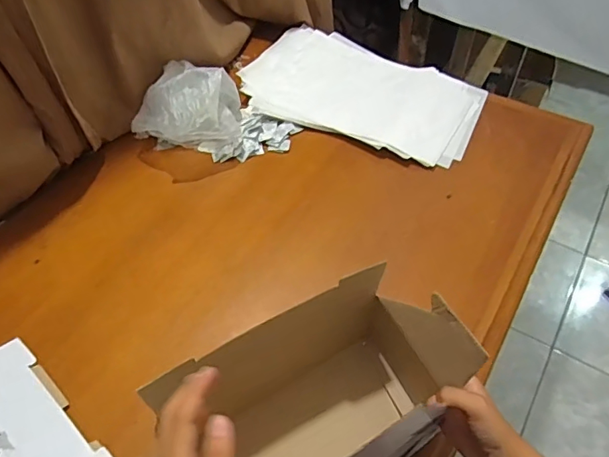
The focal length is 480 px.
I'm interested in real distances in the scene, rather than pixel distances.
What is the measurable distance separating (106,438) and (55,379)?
0.375 feet

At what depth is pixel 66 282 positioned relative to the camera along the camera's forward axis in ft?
2.38

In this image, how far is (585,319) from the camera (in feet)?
4.75

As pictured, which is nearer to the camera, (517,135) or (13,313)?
(13,313)

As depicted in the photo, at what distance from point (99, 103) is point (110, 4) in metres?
0.17

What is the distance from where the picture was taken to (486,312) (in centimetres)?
67.9

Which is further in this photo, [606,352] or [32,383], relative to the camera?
[606,352]

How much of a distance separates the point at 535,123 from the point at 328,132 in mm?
384

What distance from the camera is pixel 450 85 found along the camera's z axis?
954 millimetres

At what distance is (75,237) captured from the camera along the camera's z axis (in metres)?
0.78

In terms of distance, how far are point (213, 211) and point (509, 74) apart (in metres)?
1.25

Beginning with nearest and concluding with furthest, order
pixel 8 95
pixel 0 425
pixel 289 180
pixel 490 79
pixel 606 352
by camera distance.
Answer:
pixel 0 425
pixel 8 95
pixel 289 180
pixel 606 352
pixel 490 79

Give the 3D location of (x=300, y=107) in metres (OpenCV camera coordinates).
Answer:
(-0.007, -0.231, 0.918)

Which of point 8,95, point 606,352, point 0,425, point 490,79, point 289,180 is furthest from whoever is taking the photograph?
point 490,79

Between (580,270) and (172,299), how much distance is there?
1394 millimetres

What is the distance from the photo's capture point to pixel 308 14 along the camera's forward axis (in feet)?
3.45

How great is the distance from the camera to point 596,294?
1.52m

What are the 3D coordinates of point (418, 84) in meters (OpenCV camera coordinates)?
(0.225, -0.283, 0.950)

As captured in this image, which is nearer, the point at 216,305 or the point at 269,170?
the point at 216,305

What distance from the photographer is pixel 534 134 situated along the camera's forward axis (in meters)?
0.89

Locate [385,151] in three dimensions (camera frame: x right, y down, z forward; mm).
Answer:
(143, -136, 851)

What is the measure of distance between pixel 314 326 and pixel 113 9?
1.882 ft

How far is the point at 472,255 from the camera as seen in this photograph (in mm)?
746
